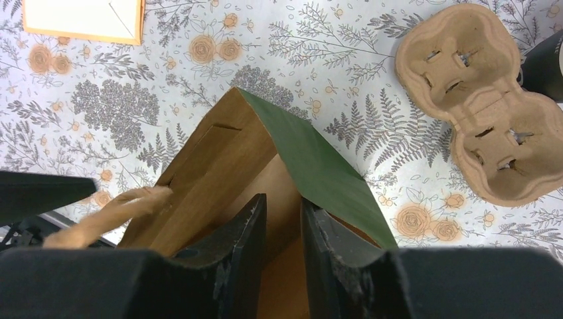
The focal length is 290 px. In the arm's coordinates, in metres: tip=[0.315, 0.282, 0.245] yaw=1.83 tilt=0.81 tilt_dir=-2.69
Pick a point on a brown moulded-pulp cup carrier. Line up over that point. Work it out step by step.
Brown moulded-pulp cup carrier: pixel (458, 54)
Spot straight below the gripper: (320, 162)
Gap right in the image ≈ 0.160 m
Gap up in the image ≈ 0.129 m
Image right, in the arm's axes = (cos(yaw), sin(yaw)) = (cos(1.83), sin(1.83)) = (-0.256, 0.967)
Image up, in the arm's axes = (-sin(yaw), cos(yaw)) = (-0.967, -0.256)
Move = gap right × image right + gap up × image up = 0.160 × (-0.256, 0.967) + 0.129 × (-0.967, -0.256) = (-0.166, 0.122) m
New position = tip + move = (0.315, 0.282) + (-0.166, 0.122) = (0.149, 0.404) m
Length of the move = √((-0.166)² + 0.122²) = 0.206 m
Lined up before moving (within 0.02 m)? 0.206 ≥ 0.02, so no
